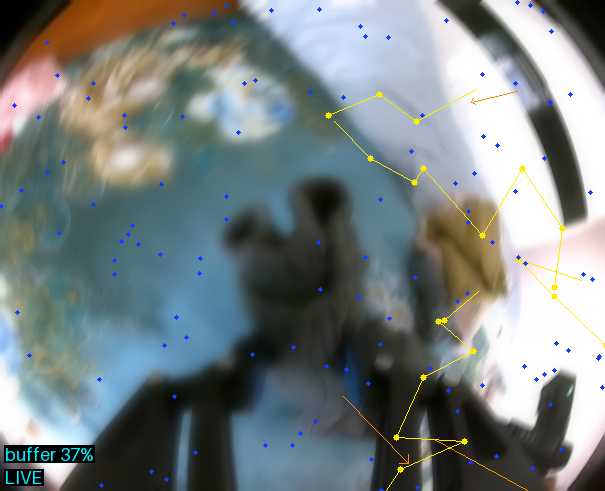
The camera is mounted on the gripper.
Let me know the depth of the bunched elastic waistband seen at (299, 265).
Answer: 0.091 m from the camera.
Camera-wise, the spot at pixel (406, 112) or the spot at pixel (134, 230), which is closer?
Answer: The closer one is the spot at pixel (134, 230).
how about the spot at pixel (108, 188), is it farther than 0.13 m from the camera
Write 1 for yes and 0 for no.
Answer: 1
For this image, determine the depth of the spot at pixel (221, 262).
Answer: The depth is 0.246 m.
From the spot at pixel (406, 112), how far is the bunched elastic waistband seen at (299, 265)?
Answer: I'd say 0.552 m.
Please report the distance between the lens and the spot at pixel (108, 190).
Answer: Somewhere near 0.185 m.
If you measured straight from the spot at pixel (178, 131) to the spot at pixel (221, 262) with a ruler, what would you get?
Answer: Just about 0.191 m.
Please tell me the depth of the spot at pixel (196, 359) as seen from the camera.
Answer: Roughly 0.206 m.
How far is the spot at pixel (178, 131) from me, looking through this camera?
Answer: Looks like 0.245 m.
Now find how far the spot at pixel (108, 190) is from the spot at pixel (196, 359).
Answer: I'd say 0.212 m.
